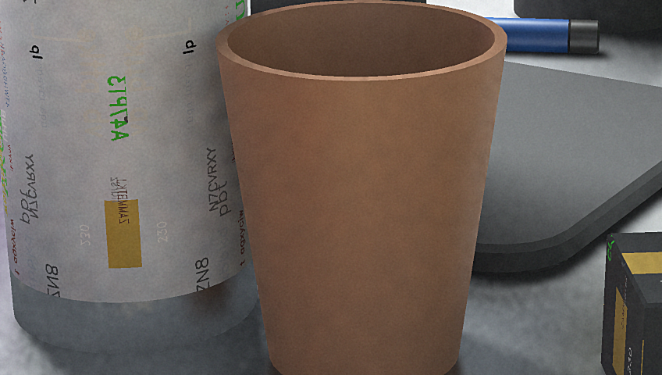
Of the surface at (535, 41) and the surface at (654, 248), the camera is closer to the surface at (654, 248).
Along the camera's viewing axis, the cup located at (362, 176) is 38.9 centimetres out.
The surface at (557, 267) lies at roughly 49.0 centimetres from the camera.
